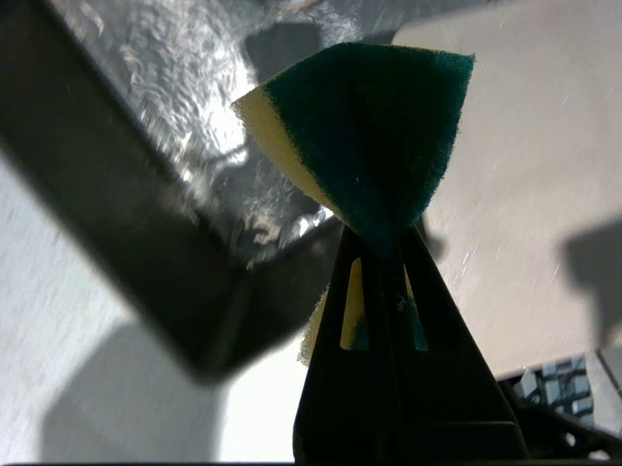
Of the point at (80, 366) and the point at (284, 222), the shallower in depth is the point at (80, 366).
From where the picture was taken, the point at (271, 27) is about 40.3 centimeters away.
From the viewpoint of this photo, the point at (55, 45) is 41.0 centimeters away.
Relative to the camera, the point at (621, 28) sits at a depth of 30.4 centimeters.
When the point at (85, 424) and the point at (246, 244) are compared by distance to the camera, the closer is the point at (85, 424).
